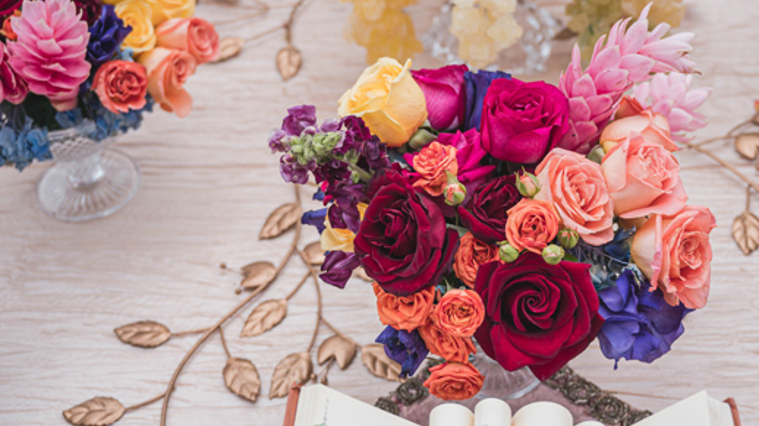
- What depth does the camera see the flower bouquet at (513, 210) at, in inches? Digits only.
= 30.0
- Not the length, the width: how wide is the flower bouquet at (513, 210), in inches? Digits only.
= 9.3
